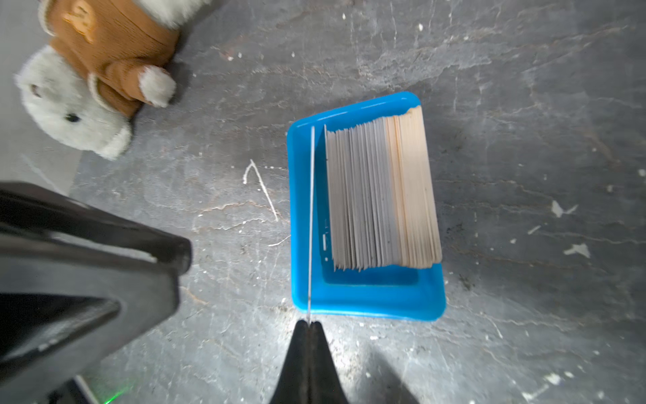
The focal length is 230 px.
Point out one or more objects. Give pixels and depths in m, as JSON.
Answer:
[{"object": "blue tray", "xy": [367, 300], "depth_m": 0.148}]

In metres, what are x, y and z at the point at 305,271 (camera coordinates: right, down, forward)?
(-0.003, 0.046, 0.163)

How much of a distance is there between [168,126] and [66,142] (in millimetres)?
147

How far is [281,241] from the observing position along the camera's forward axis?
0.707ft

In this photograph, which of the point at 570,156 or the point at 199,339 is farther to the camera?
the point at 199,339

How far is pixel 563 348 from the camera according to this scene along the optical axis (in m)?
0.134

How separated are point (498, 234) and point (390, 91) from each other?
0.426 ft

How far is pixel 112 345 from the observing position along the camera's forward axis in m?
0.069

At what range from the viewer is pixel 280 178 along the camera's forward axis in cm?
22.5

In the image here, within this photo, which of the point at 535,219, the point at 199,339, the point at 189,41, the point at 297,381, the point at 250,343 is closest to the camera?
the point at 297,381

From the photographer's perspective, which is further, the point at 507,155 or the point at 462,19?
the point at 462,19

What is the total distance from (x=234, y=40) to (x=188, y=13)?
6.5 cm

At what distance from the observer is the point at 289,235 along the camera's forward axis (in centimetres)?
21.2

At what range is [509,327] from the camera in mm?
144

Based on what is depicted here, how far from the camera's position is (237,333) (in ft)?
0.727

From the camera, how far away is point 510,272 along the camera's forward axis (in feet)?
0.484

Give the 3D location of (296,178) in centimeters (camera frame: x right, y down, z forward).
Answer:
(-1.0, -1.7, 17.2)

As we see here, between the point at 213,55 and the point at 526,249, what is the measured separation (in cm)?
35.9
